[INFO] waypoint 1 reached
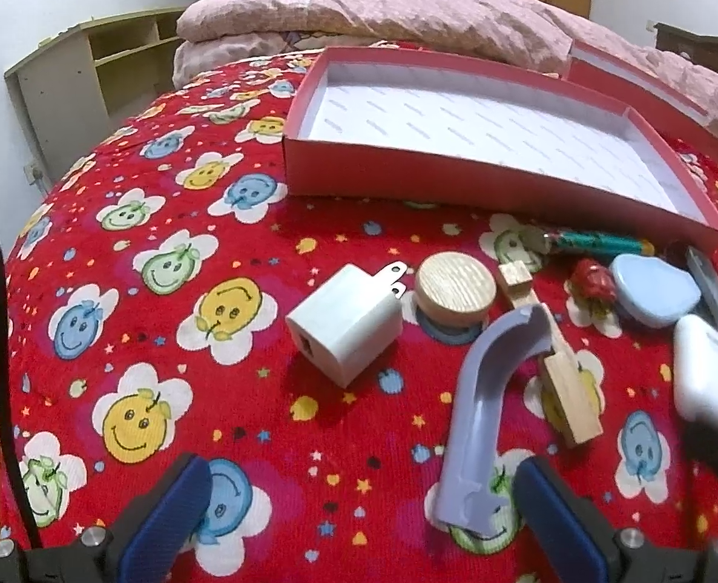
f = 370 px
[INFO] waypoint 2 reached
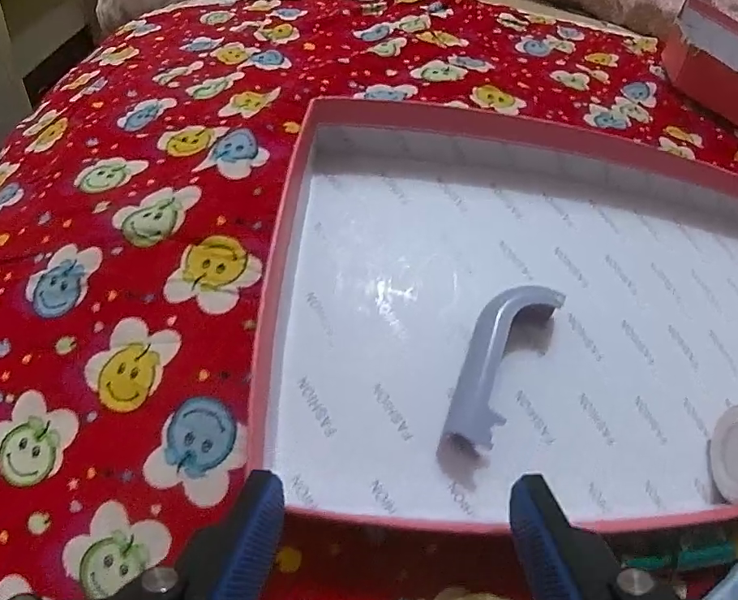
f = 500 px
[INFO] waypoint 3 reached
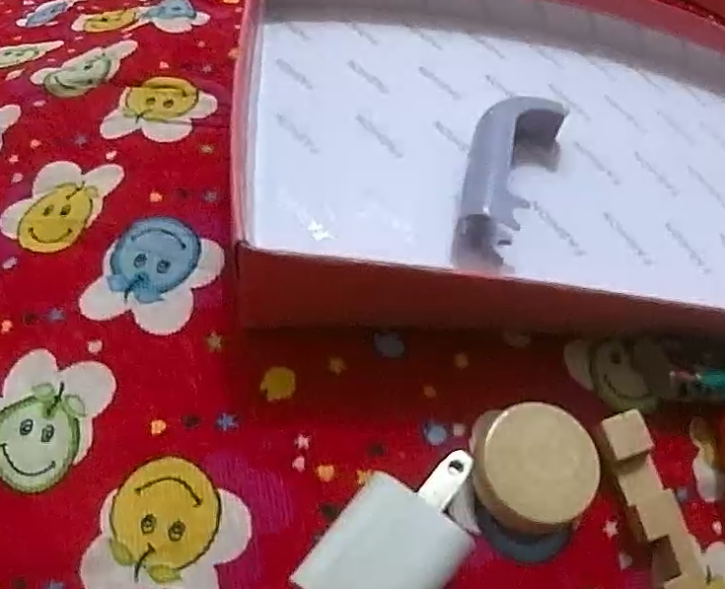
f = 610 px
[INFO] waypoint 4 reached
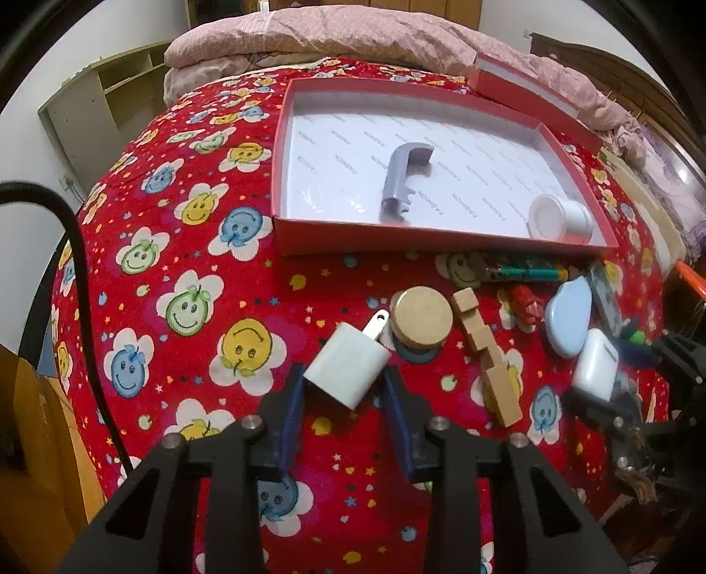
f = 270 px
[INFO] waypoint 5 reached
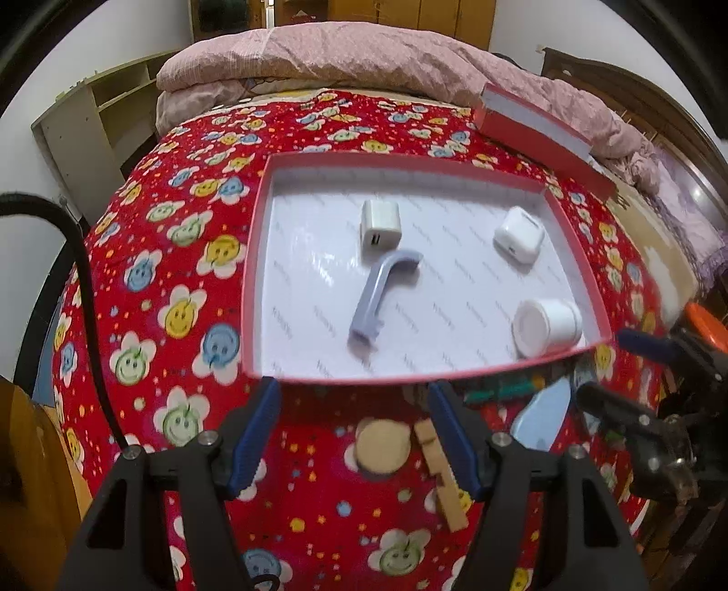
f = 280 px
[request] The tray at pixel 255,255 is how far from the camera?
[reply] 0.164 metres
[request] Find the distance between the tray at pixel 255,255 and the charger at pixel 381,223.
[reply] 0.084 metres
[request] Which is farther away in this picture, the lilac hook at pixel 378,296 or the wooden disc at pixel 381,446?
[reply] the lilac hook
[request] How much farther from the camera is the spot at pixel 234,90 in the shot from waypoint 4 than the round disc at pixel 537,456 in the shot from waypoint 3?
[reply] 0.174 metres
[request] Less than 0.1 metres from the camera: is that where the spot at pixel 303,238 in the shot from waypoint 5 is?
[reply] no
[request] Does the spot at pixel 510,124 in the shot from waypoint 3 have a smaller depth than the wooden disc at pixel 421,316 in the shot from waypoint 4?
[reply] no
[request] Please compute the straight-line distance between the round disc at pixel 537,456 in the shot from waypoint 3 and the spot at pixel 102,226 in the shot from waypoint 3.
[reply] 0.136 metres
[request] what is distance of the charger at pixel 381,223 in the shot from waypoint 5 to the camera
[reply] 0.177 metres
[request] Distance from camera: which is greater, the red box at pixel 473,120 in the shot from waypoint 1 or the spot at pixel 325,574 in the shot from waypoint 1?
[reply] the red box at pixel 473,120 in the shot from waypoint 1
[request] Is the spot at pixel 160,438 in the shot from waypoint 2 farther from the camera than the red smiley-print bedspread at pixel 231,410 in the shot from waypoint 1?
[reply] yes
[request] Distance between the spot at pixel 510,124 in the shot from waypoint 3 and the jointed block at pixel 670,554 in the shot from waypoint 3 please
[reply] 0.133 metres
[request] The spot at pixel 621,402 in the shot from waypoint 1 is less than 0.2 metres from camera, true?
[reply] yes
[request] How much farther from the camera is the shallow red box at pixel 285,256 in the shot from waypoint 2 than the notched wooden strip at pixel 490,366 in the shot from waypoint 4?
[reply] 0.060 metres
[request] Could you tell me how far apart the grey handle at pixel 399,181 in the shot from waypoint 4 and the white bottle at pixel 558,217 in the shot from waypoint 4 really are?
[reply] 0.113 metres
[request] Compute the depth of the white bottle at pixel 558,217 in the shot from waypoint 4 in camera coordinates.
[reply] 0.131 metres
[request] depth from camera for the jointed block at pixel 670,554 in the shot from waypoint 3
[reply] 0.123 metres
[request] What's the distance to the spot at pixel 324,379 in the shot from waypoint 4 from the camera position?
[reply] 0.102 metres
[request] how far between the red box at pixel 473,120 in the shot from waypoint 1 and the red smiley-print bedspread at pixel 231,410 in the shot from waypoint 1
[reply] 0.237 metres
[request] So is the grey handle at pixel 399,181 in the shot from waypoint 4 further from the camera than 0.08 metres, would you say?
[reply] yes
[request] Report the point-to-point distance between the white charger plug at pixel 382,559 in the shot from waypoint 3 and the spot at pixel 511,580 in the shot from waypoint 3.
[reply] 0.041 metres
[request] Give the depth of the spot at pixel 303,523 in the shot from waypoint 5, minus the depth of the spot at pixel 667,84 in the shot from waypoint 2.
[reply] -0.259 metres
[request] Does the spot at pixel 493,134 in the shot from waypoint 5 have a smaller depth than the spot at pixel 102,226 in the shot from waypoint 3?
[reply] no
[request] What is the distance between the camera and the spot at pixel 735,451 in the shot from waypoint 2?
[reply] 0.150 metres
